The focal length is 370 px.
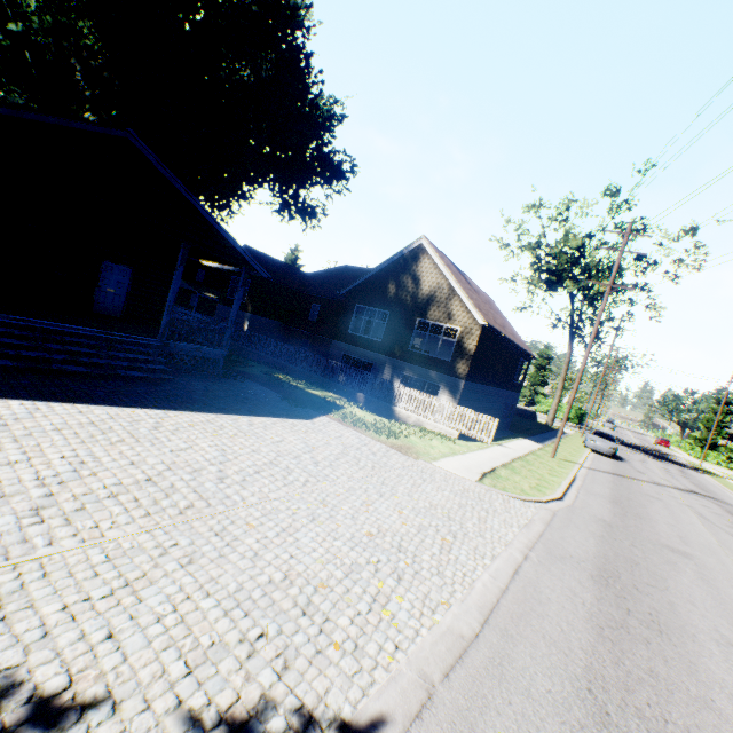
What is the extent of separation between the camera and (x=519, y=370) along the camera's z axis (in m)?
33.4

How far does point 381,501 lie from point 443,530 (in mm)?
1316

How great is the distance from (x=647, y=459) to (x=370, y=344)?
2834 cm

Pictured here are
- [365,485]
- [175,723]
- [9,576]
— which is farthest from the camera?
[365,485]

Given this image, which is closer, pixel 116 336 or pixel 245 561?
pixel 245 561

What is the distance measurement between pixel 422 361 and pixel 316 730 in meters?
20.1

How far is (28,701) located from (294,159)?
37281 millimetres

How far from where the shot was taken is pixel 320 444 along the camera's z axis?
9.97 m

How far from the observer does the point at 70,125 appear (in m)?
9.02

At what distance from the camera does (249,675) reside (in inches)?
123

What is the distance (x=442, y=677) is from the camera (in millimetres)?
3691

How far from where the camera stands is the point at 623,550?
8.75m

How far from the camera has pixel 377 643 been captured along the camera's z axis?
3.86 metres

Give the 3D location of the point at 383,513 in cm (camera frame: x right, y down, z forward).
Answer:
(31, 275, 686)

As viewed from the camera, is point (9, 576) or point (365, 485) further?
point (365, 485)

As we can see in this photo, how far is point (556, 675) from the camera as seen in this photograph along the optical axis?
4.18 m

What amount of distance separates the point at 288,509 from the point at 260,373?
13.1 m

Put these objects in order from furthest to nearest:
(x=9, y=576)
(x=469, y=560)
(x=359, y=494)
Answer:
(x=359, y=494)
(x=469, y=560)
(x=9, y=576)

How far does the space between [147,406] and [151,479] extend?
12.7 feet

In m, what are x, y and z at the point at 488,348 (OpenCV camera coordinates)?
(7.53, -1.10, 22.62)

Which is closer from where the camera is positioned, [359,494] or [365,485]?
[359,494]

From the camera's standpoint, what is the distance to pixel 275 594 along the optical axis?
4066 millimetres

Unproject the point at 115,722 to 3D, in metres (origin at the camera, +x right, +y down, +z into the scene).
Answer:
(-1.73, 2.45, 2.52)
